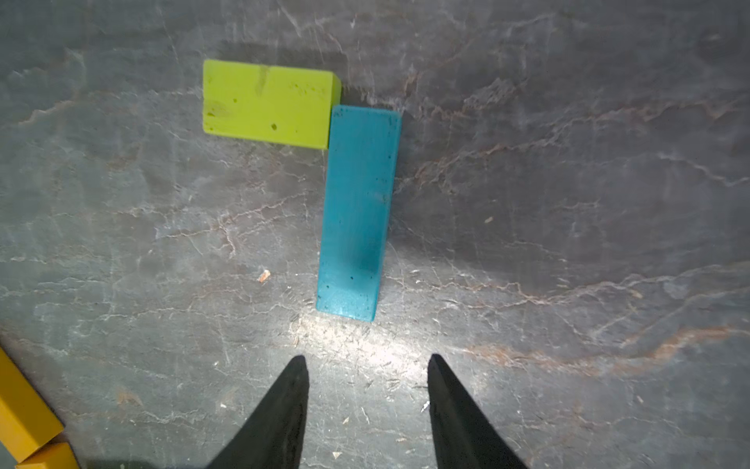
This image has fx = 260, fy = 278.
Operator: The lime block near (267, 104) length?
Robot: 60 millimetres.
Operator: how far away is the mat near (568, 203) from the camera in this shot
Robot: 118 millimetres.
